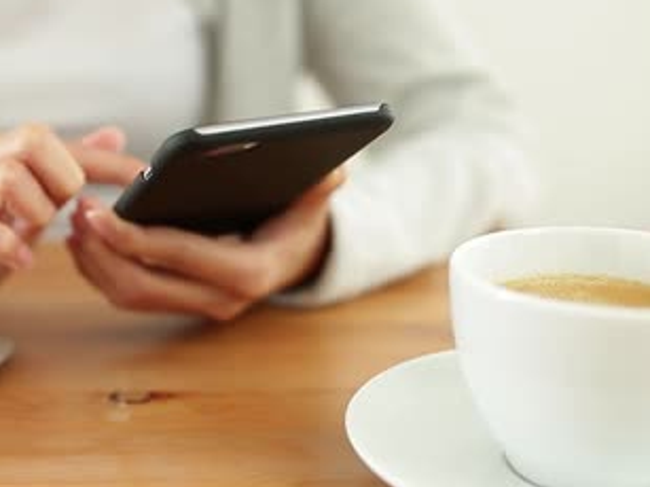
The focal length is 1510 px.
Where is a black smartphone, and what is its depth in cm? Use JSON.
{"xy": [246, 168], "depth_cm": 67.8}
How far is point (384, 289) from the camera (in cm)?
84.3
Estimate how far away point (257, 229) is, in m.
0.787
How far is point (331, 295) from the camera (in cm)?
80.7
